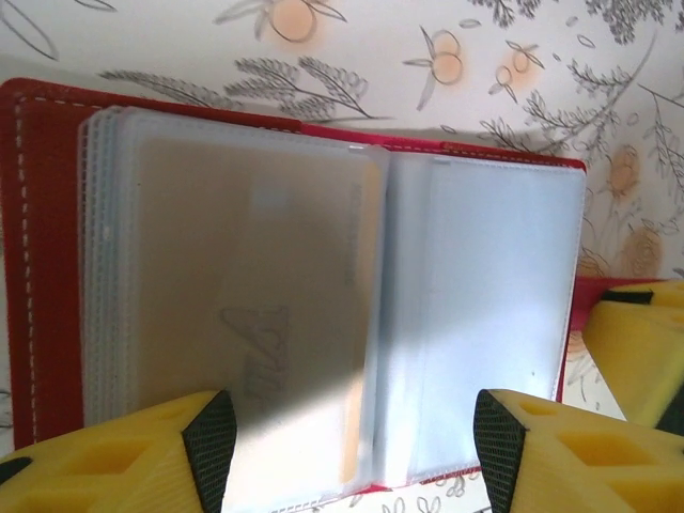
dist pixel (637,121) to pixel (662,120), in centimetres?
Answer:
1.7 centimetres
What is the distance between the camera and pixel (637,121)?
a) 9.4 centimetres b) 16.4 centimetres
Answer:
b
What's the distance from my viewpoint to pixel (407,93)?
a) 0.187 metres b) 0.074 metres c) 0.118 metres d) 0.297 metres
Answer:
c
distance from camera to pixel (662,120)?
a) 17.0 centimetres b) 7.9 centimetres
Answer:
a
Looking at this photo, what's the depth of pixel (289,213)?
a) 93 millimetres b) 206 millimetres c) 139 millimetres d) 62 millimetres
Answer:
a
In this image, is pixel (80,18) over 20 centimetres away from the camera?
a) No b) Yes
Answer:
a
